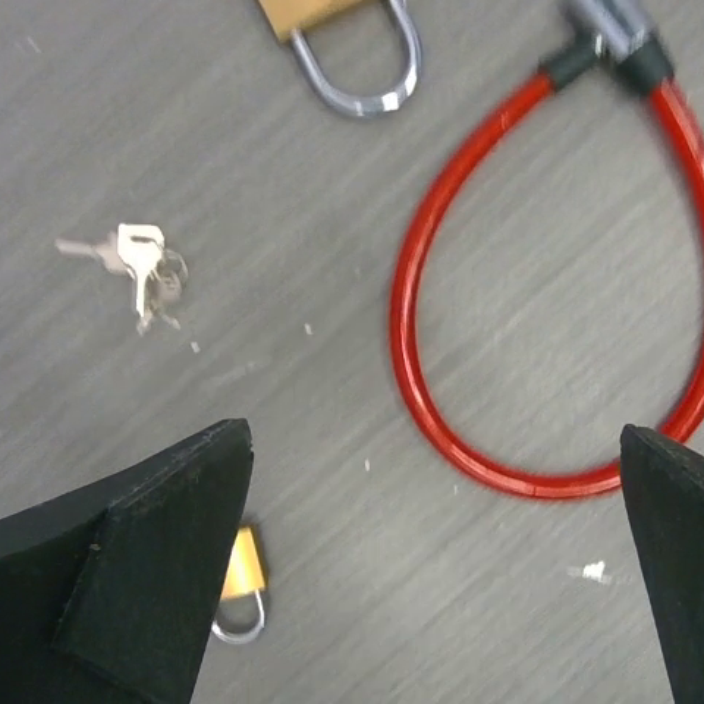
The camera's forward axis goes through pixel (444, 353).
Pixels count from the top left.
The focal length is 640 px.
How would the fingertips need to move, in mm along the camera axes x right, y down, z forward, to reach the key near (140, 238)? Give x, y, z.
(-144, -74, 155)

